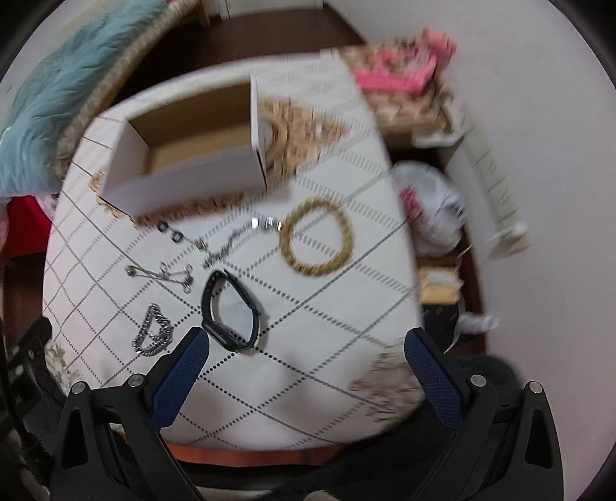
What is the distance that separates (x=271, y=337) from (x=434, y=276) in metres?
0.521

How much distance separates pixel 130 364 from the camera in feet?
0.651

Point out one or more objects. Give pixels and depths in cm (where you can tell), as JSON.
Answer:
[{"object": "white power strip", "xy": [492, 192], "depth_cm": 46.9}, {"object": "silver chain bracelet", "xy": [154, 335]}, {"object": "gold beaded bracelet", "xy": [316, 242]}, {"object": "black wristband", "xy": [231, 316], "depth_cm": 21.5}, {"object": "white bag", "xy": [427, 200], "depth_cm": 53.3}]

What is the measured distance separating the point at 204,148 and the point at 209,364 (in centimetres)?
25.3

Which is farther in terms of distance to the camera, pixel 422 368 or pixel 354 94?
pixel 354 94

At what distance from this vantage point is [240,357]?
0.206 metres

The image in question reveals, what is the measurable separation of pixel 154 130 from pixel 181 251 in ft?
0.585

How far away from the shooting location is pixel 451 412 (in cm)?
6.0

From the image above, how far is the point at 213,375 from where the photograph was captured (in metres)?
0.201

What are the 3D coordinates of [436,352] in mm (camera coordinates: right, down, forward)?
(54, 37, 82)

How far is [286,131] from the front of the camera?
0.264m

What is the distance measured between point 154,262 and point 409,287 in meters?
0.273

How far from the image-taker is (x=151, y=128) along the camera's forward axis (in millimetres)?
227

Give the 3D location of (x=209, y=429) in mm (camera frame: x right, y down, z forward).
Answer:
(-100, 174, 187)

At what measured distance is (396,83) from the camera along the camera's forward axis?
0.567 meters

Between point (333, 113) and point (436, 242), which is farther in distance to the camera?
point (436, 242)

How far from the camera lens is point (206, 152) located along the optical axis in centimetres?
25.5

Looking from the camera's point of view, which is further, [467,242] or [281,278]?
[467,242]
